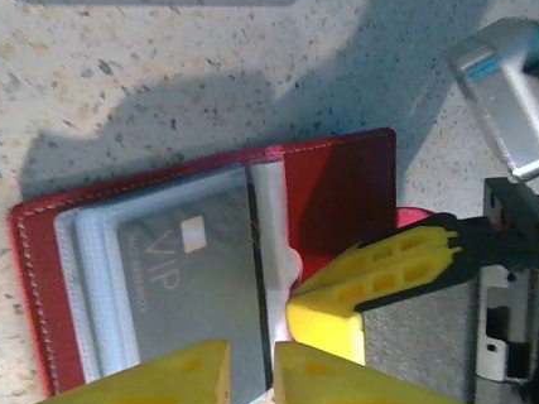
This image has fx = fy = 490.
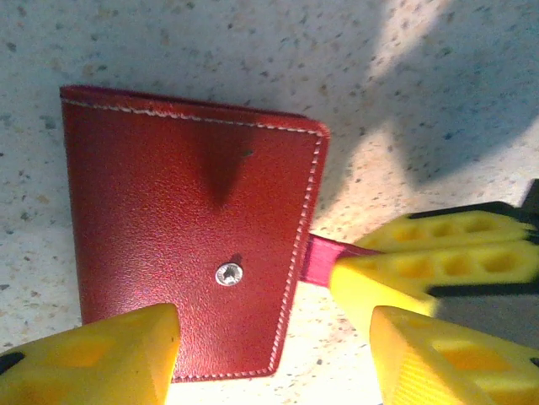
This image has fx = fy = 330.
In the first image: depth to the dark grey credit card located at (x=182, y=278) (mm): 162
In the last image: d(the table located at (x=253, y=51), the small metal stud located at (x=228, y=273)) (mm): 73
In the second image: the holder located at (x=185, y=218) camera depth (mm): 98
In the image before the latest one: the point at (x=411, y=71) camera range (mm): 253
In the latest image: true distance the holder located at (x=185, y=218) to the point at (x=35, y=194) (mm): 52
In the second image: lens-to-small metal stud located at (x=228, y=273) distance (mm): 109
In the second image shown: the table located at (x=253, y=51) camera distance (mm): 107
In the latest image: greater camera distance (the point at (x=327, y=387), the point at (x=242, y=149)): point at (x=327, y=387)
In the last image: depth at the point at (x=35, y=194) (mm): 105
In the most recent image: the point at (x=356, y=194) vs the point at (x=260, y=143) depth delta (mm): 52
